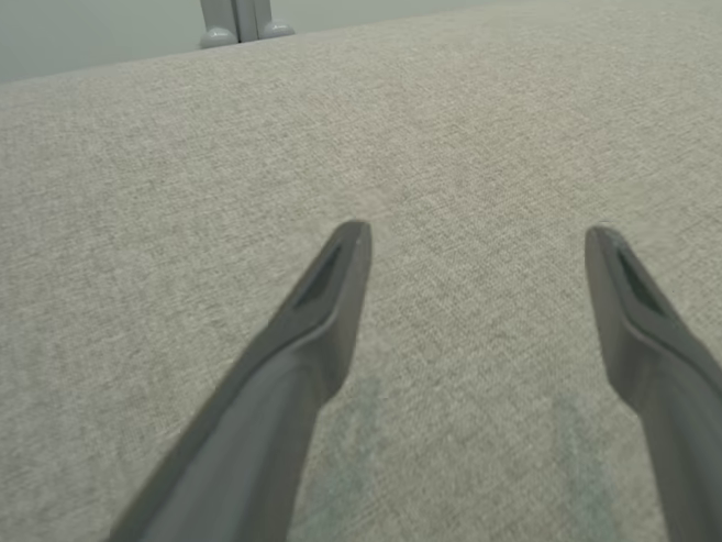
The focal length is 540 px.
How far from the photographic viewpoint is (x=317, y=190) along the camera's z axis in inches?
7.22

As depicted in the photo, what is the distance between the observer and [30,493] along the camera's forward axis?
119 mm

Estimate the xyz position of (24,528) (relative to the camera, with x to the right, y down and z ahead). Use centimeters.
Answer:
(-6.1, 4.7, 11.4)

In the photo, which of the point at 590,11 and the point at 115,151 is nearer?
the point at 115,151

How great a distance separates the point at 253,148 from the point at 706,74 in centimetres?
24.4

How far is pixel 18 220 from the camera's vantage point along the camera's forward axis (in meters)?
0.177

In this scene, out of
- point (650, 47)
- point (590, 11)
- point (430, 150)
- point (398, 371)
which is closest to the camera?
point (398, 371)

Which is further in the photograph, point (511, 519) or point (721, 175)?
point (721, 175)

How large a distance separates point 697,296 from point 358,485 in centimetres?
11.1

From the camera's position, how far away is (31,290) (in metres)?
0.156

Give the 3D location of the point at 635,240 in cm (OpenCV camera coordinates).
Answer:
(9.0, -1.0, 16.3)

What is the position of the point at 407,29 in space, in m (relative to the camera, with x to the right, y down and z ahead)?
(0.027, -0.148, 0.314)

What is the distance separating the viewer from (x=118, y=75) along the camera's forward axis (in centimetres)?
26.3

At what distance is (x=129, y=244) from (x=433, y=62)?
0.573 ft

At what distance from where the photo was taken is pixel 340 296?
85 millimetres

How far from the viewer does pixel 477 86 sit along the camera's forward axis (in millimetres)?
242

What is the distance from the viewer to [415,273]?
156mm

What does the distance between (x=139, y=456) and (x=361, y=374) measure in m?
0.048

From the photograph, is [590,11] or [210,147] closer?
[210,147]

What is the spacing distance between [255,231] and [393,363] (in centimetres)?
6.3

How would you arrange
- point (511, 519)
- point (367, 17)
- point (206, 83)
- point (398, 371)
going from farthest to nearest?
point (367, 17), point (206, 83), point (398, 371), point (511, 519)

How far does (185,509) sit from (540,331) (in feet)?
0.334

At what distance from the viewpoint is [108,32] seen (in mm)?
573
